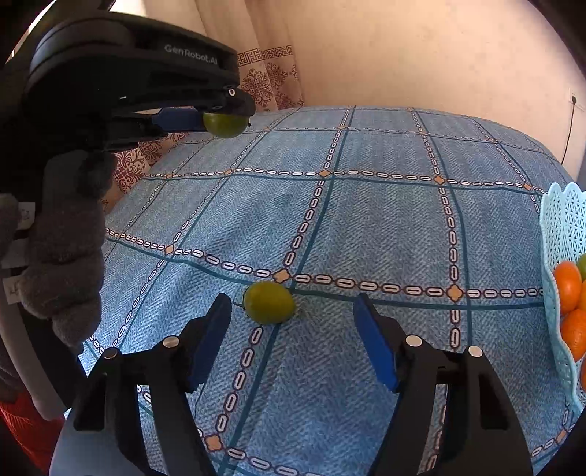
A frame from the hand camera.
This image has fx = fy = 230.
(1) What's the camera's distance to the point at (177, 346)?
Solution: 6.8 cm
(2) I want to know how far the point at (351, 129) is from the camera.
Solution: 30.4 cm
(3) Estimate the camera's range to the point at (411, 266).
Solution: 14.4 cm
